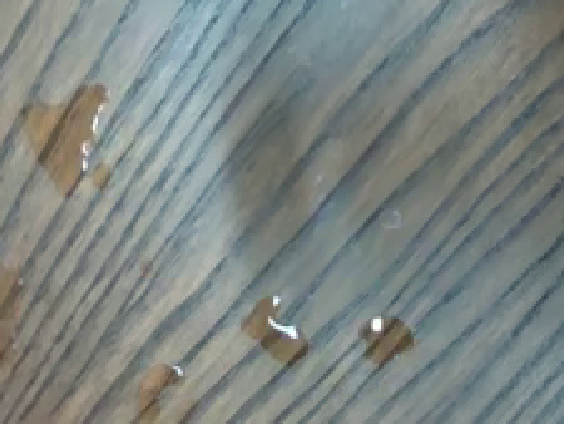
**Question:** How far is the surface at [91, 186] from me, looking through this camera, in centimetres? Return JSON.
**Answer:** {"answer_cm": 19.5}

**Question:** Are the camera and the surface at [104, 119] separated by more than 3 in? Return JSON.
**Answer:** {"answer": true}

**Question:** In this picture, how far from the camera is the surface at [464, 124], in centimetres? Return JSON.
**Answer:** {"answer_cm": 17.3}

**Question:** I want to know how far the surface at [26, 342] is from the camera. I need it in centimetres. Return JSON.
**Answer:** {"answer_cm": 21.2}

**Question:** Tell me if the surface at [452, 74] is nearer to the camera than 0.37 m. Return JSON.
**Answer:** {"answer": true}

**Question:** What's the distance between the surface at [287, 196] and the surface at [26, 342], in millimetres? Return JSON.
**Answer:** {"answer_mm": 79}

